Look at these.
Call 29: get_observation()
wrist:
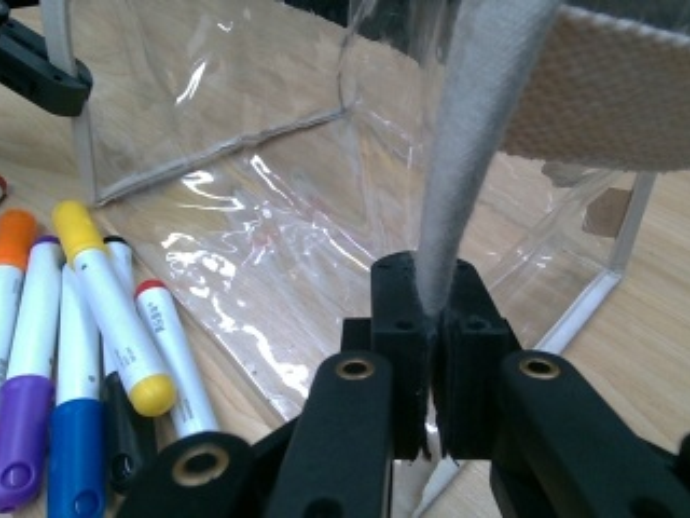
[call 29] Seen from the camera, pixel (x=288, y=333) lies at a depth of 22.6 cm.
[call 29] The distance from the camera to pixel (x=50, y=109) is 23.8 cm.
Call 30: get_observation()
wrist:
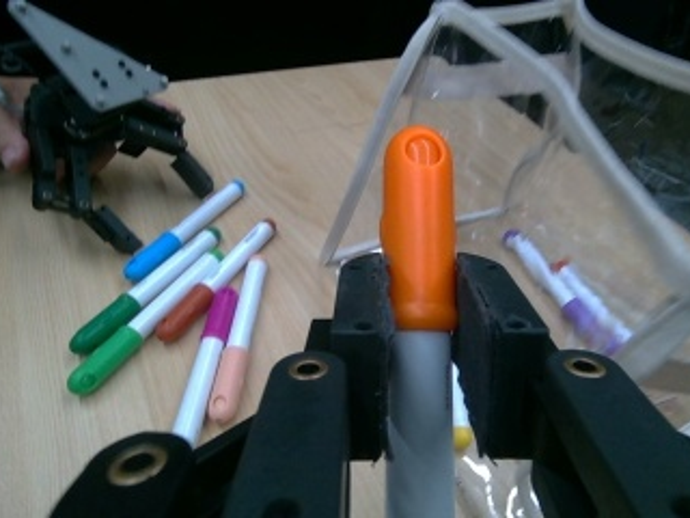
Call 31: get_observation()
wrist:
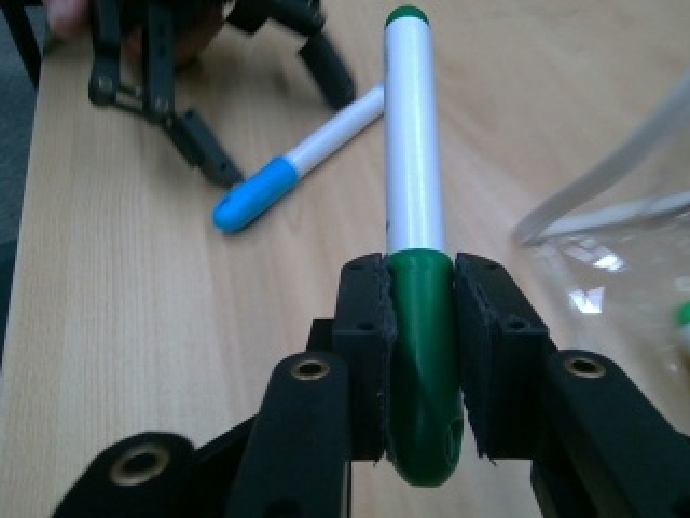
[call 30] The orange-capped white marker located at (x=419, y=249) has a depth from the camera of 11.0 cm.
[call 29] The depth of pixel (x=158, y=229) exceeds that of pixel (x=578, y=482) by 22.7 cm.
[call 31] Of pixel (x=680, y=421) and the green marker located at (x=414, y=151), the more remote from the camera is pixel (x=680, y=421).
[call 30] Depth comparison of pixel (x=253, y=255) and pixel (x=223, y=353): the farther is pixel (x=253, y=255).
